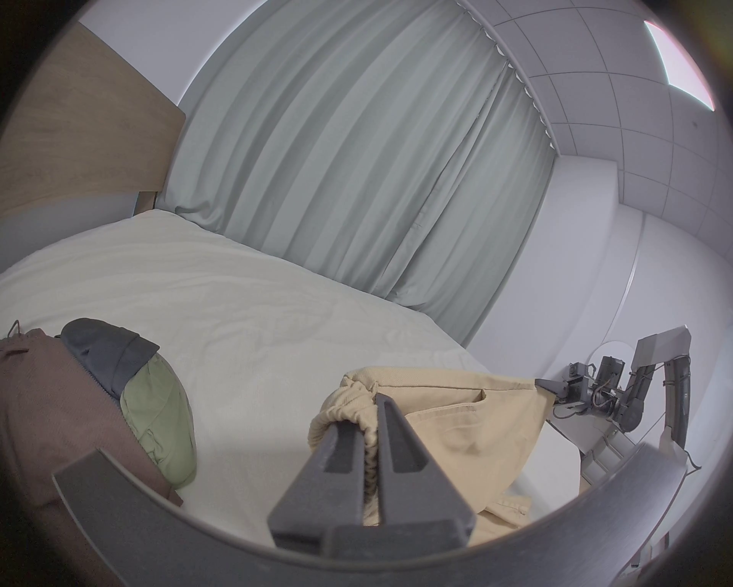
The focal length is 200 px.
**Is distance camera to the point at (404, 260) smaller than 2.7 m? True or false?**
True

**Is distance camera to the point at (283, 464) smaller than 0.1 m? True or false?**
False

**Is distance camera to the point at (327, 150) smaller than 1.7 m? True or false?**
True

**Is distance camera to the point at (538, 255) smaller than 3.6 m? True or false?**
True

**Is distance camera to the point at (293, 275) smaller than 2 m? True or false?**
True

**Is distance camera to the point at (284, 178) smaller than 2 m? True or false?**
True

